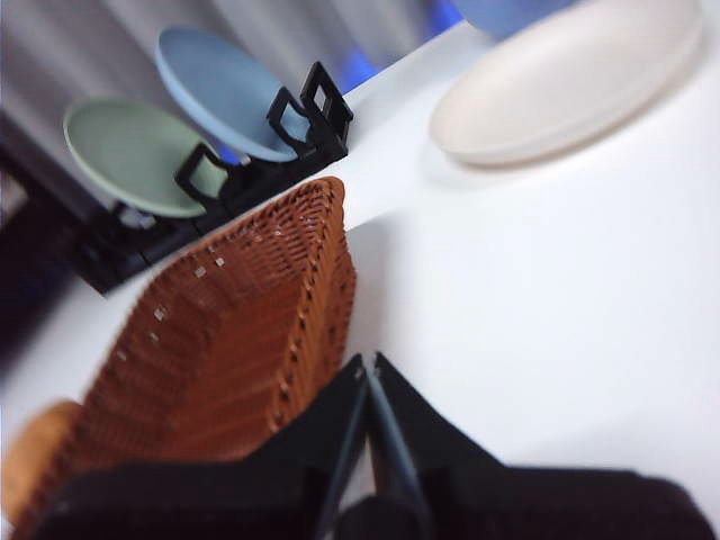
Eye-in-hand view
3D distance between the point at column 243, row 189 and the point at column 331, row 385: 0.57 meters
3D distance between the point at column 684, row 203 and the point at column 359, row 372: 0.22 meters
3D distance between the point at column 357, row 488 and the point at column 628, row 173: 0.23 meters
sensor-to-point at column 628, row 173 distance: 0.30 meters
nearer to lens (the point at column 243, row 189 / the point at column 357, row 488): the point at column 357, row 488
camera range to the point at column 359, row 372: 0.11 meters
